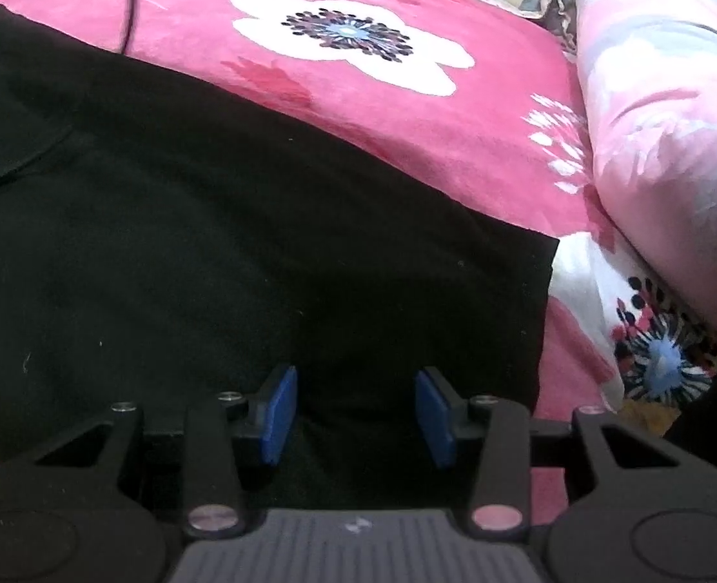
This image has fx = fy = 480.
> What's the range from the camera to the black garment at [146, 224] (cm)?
18.0
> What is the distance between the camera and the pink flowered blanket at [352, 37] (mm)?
412
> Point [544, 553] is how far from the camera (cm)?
5.4
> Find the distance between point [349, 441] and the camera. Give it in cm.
15.1
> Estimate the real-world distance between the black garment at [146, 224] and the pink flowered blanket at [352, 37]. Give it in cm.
32.4
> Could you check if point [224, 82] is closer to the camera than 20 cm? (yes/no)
no
